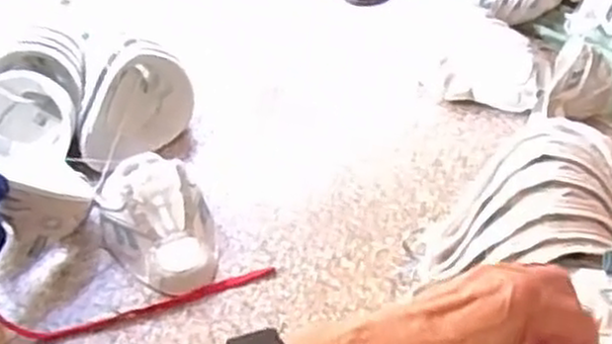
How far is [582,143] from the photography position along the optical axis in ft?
2.82

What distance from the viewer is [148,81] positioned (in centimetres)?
135.7

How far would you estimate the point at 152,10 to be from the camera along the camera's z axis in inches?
61.19

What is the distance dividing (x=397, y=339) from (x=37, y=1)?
1.46 m

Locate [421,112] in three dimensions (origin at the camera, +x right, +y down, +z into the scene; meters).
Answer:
(0.214, -0.111, 1.353)

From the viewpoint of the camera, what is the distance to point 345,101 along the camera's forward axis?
4.486 feet

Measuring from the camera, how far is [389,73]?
1365 millimetres

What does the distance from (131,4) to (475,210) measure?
101.8 centimetres

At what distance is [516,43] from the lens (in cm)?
129.5

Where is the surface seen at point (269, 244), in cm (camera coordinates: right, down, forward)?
(-4.9, 10.1, 111.4)

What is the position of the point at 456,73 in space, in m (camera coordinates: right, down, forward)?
(0.275, -0.179, 1.333)

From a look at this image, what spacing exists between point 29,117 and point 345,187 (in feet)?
1.70

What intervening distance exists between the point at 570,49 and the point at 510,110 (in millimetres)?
179

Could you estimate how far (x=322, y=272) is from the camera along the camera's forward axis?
107.7 centimetres

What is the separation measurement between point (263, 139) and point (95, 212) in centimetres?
32.9

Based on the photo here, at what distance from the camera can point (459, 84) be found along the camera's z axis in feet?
4.39

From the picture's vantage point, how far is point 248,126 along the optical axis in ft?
4.41
